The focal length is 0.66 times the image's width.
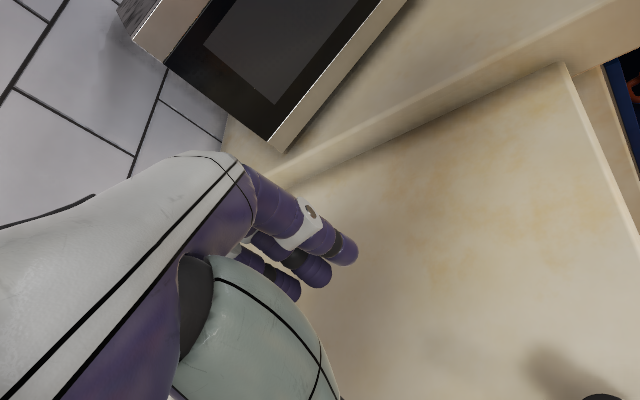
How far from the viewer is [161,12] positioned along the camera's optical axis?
52.5cm

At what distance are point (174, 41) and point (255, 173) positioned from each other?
0.48m

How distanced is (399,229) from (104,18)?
25.81 inches

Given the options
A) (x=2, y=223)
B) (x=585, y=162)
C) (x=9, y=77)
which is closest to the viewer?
(x=585, y=162)

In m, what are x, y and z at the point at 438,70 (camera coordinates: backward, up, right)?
(-0.565, 0.172, 0.158)

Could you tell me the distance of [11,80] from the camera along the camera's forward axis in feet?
2.00

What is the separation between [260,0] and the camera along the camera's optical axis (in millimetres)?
569

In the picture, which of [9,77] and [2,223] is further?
[9,77]

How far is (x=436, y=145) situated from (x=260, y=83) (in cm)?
26.7

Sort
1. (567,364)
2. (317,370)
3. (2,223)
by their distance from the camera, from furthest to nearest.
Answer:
(2,223) > (567,364) > (317,370)

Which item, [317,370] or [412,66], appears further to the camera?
[412,66]

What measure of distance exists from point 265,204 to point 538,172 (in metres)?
0.41

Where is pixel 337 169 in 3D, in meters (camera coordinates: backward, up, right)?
(-0.688, 0.049, 0.028)

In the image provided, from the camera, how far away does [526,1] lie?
1.706ft

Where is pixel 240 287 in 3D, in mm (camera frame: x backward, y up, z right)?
(-83, -17, -16)

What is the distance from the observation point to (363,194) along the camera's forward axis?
62.2 cm

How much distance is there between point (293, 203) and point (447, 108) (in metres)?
0.48

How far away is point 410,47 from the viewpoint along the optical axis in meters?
0.63

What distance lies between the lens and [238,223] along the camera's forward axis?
11.0cm

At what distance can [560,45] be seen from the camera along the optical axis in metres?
0.49

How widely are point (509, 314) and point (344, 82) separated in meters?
0.44

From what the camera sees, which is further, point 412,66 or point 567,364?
point 412,66

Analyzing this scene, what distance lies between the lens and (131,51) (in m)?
0.80
